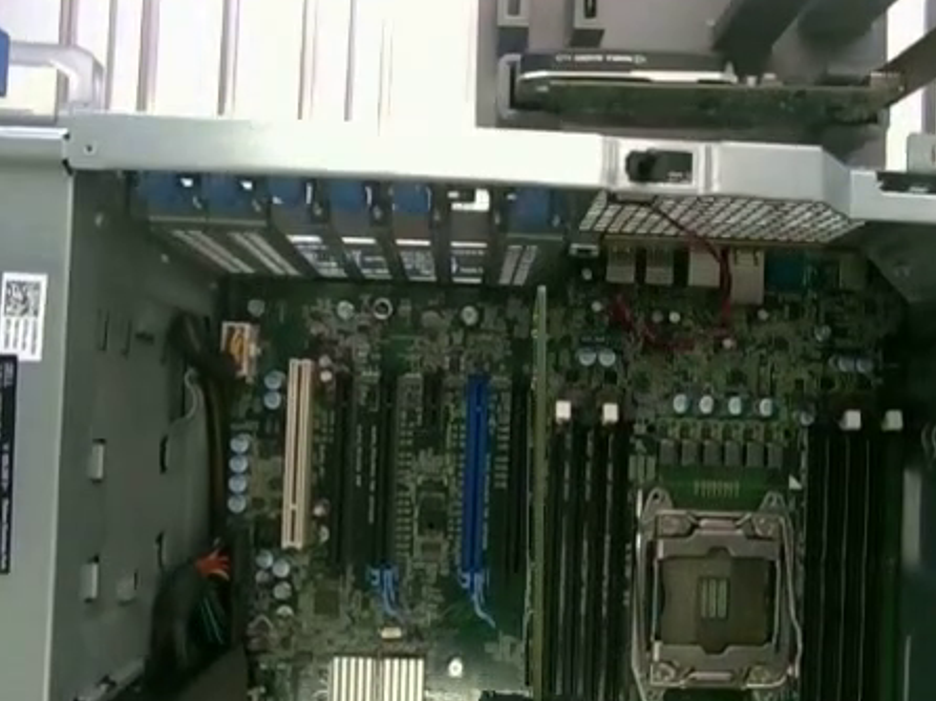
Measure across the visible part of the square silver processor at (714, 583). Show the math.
Real size ~ 8.2 cm
Endpoints: (714, 513), (714, 687)
Size in pixels = 687 - 513 = 174 px
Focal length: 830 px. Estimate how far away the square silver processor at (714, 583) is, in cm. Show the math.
Depth = focal length * real size / size in pixels = 830 * 8.2 / 174 = 39.1 cm
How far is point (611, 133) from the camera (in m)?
0.384
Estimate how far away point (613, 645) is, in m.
0.389
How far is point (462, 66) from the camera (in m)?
0.413
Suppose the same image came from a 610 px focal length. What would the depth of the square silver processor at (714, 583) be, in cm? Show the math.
Depth = focal length * real size / size in pixels = 610 * 8.2 / 174 = 28.7 cm
